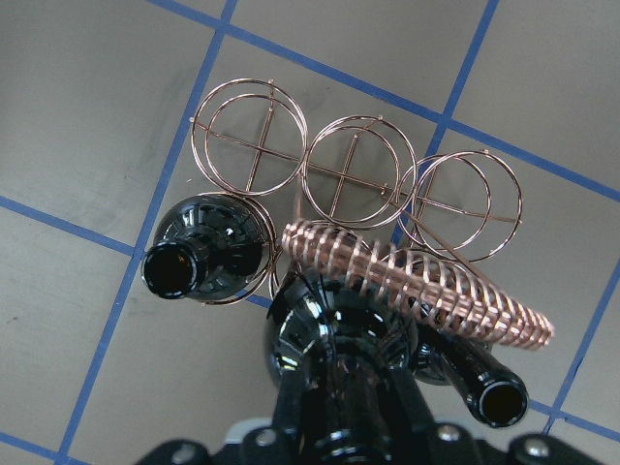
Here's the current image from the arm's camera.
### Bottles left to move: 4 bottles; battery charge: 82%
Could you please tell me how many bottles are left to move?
4 bottles

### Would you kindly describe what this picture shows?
A gripper is at a dark bottle in a copper-coloured wire rack with a coiled handle, with other dark bottles beside it, on a pale surface marked with a grid of lines.

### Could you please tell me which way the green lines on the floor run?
The lines on the floor are blue rather than green, and they run diagonally in two crossing directions.

### how far is it the held bottle near (339,339) to the coiled handle near (435,285)
In meters, please. A rough figure will do.
0.05 m

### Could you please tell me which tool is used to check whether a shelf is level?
A spirit level

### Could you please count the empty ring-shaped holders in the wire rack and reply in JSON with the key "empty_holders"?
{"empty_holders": 3}

